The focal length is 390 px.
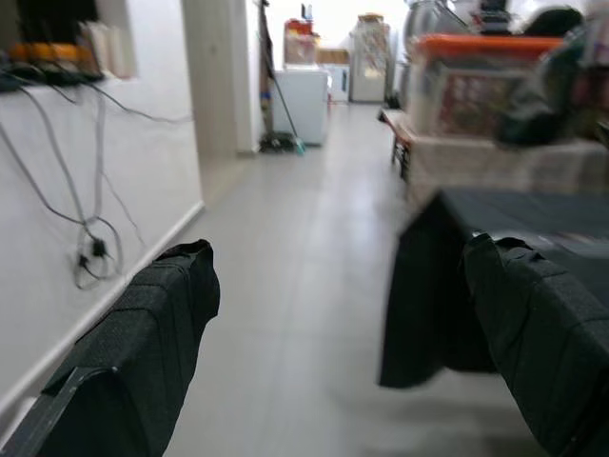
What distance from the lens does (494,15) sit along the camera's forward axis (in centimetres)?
108.3

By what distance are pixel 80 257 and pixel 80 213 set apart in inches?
5.72

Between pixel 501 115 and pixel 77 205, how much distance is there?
1322mm

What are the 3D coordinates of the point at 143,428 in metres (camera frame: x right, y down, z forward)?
(-0.027, 0.034, 0.065)

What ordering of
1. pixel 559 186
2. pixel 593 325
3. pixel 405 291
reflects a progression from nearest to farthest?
pixel 593 325
pixel 405 291
pixel 559 186

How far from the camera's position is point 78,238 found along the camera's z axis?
4.205ft

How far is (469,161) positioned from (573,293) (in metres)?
1.146

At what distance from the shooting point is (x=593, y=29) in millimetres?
979

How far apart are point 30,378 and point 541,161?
1.581 meters

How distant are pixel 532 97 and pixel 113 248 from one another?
1.463 metres

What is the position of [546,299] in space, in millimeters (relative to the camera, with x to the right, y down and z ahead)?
(45, 14, 72)

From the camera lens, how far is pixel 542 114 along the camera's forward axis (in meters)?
1.054

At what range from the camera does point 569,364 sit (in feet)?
0.220

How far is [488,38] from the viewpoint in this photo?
1030 mm

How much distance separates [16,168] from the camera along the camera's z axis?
103.3cm

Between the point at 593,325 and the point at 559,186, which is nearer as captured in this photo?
the point at 593,325

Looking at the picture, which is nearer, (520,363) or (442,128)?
(520,363)

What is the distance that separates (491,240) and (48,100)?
1.331m

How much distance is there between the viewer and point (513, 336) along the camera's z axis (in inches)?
3.25

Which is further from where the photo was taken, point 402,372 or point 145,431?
point 402,372

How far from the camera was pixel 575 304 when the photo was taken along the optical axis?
6.8 cm

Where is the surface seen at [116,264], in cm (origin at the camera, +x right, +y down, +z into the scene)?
(-71.2, 15.0, 148.6)

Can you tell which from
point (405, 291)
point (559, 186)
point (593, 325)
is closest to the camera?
point (593, 325)
